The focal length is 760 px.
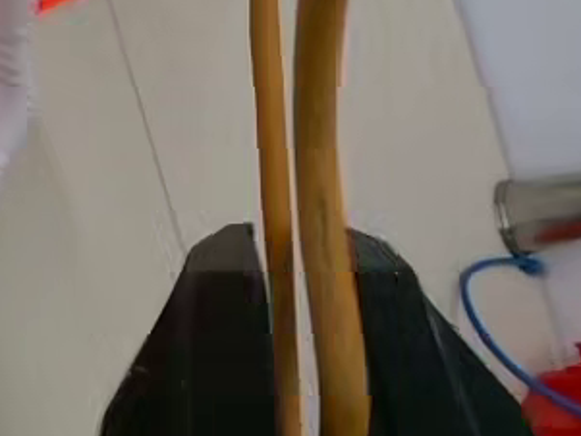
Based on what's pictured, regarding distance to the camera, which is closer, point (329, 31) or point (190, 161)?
point (329, 31)

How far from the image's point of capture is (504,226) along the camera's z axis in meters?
0.607

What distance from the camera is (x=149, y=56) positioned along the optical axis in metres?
0.293

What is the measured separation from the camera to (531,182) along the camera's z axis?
0.608 m

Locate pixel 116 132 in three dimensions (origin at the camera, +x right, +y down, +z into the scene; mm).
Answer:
(-62, -31, 268)

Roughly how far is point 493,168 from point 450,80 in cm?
8.2

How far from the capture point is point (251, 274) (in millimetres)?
78

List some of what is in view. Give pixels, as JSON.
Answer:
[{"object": "hanger", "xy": [307, 6]}]

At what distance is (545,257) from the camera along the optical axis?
0.634 metres

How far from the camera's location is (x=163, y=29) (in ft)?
0.997

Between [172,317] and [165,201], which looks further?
[165,201]

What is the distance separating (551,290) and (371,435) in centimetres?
60.7

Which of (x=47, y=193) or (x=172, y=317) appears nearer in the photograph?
(x=172, y=317)

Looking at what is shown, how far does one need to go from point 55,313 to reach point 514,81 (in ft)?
1.587

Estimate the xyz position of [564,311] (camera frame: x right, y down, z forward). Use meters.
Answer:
(0.217, 0.074, 0.636)

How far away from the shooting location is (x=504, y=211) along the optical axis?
0.603 meters

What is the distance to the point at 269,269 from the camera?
0.272 feet
